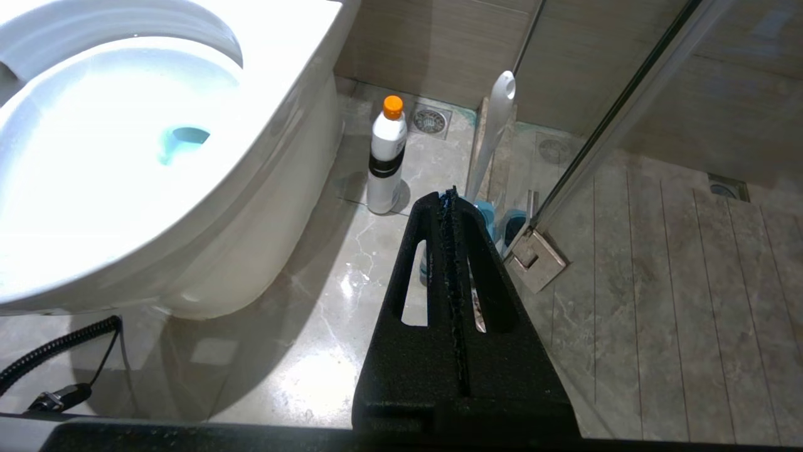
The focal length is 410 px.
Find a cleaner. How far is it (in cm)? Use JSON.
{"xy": [385, 157], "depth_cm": 70.2}
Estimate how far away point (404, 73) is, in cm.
100.5
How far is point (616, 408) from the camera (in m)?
0.702
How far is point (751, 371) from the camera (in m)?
0.734
